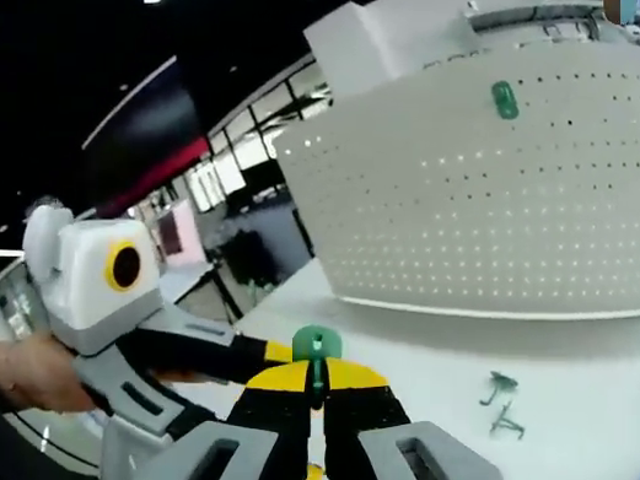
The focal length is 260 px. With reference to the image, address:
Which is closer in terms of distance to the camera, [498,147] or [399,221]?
[498,147]

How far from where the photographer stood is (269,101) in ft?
13.100

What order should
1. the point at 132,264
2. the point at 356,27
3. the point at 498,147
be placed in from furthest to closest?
the point at 356,27 → the point at 498,147 → the point at 132,264

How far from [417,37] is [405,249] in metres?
2.738

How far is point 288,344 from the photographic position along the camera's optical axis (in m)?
0.486

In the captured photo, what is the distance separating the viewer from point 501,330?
0.308 meters

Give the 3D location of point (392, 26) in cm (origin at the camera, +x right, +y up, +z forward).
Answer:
(78.2, 227.8, 200.0)

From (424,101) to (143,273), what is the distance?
0.331m

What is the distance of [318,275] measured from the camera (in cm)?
72.3

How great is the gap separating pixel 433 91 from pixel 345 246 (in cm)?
30.7

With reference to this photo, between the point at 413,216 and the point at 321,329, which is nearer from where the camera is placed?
the point at 321,329

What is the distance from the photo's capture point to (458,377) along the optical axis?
0.278m

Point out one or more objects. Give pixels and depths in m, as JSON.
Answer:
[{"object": "white pegboard mounting plate", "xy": [509, 193], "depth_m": 0.254}]

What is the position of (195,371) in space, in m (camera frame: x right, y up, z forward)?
(-0.082, -0.088, 0.144)

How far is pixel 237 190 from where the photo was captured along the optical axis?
2.930 meters

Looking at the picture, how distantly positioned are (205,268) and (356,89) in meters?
2.482

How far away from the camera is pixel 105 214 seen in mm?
733

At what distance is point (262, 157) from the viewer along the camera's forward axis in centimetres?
468.7
